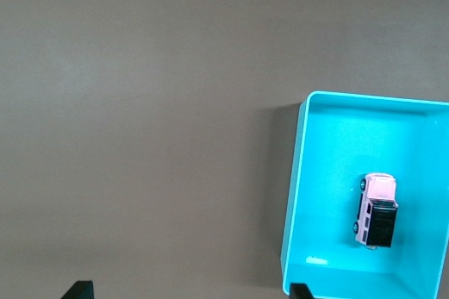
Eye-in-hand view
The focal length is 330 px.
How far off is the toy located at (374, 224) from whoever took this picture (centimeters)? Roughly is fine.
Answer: 54 cm
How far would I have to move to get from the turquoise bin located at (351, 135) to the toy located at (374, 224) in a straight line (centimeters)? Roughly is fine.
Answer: 15 cm
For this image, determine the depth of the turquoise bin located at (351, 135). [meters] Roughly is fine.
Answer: 0.57 m
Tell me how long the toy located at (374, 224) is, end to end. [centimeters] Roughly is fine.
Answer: 13 cm
